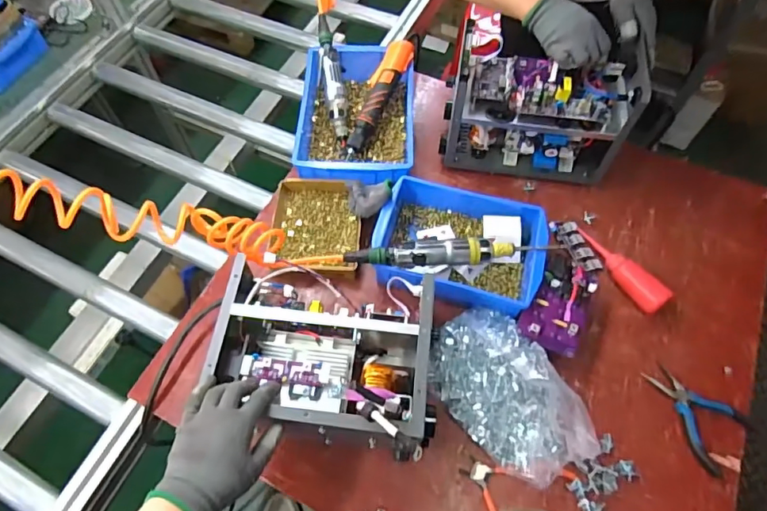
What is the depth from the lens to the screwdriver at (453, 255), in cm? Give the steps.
Opposite edges: (342, 259), (561, 246)
Physical size across the view ≈ 32.6 cm
Size in the image = √((561 - 342)² + (259 - 246)²) = 219 px
Focal length ≈ 510 px
Distance from the camera = focal length × physical size / size in the image = 510 × 32.6 / 219 = 75.9 cm
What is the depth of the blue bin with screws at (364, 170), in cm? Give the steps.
Opposite edges: (353, 45), (353, 180)
Physical size across the view ≈ 25.7 cm
Size in the image = 180 - 45 = 135 px
Distance from the camera = focal length × physical size / size in the image = 510 × 25.7 / 135 = 97.1 cm
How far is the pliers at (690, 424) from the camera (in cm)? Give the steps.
Opposite edges: (645, 374), (712, 476)
Physical size across the view ≈ 17.0 cm
Size in the image = √((712 - 645)² + (476 - 374)²) = 122 px
Distance from the camera = focal length × physical size / size in the image = 510 × 17.0 / 122 = 71.1 cm
